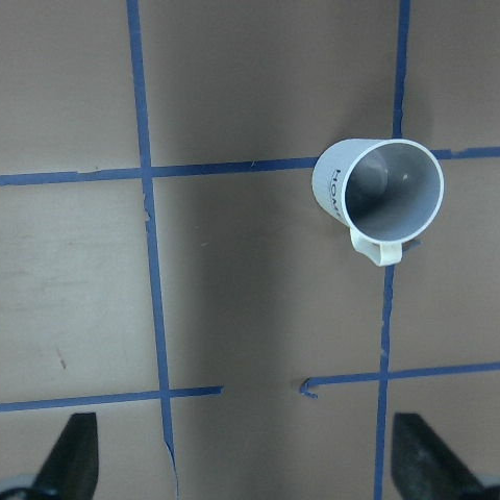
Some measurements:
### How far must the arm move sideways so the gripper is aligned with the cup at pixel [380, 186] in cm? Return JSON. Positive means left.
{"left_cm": -15.5}

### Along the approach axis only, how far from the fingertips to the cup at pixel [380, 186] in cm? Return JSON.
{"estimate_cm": 31.8}

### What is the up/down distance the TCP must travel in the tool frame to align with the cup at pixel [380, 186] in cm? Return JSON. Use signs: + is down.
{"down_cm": -8.5}

